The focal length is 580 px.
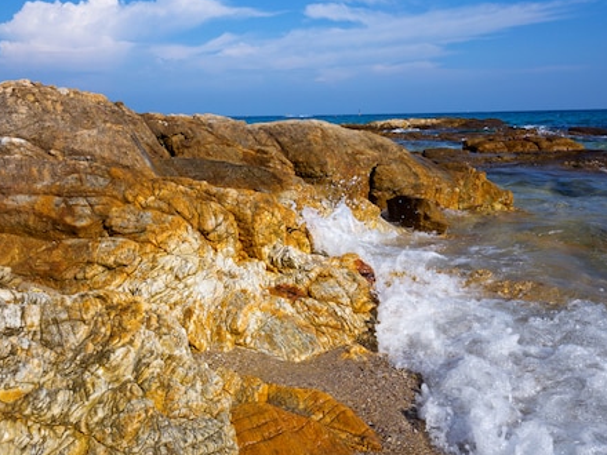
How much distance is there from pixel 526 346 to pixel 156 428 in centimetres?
530

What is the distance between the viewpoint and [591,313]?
29.3ft

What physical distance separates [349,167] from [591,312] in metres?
9.02

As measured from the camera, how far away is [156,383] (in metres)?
4.37

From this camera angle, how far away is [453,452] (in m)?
5.41

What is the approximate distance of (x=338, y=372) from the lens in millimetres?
6831

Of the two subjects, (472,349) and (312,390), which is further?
(472,349)

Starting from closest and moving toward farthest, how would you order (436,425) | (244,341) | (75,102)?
(436,425) < (244,341) < (75,102)

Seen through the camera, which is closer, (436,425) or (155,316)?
(155,316)

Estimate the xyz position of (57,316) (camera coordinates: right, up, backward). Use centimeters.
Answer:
(-180, -65, -415)

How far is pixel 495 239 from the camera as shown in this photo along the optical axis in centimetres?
1379

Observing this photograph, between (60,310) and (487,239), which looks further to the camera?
(487,239)

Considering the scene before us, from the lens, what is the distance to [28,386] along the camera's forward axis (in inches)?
145

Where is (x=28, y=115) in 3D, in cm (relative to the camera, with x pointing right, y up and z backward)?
(-463, 189, -951)

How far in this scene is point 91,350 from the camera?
13.7ft

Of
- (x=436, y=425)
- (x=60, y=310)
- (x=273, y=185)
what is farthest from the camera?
(x=273, y=185)

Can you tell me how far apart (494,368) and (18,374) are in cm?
529

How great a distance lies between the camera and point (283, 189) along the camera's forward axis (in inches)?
493

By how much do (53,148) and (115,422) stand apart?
20.5 ft

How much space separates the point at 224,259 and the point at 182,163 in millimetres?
4638

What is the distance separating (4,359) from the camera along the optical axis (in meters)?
3.65

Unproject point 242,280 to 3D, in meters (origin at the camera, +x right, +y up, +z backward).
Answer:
(-0.84, -0.73, -7.84)

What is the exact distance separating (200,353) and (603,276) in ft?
26.3
